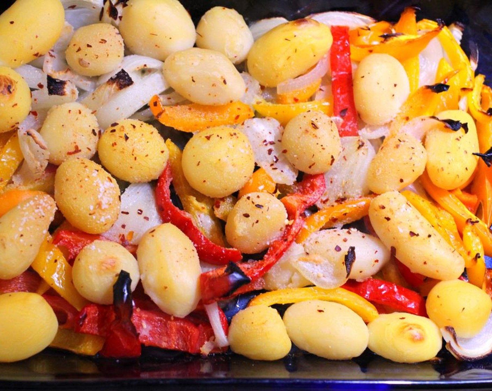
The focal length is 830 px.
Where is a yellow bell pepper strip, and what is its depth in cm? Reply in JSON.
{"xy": [319, 295], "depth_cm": 48.9}
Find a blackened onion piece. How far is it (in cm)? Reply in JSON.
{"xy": [349, 259], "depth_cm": 47.8}
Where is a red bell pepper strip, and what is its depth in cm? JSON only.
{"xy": [276, 250], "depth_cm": 49.0}
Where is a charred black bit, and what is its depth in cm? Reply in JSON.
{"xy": [235, 278], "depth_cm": 45.1}
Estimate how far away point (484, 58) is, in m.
0.592
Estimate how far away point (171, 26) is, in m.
0.512
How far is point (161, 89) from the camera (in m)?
0.506
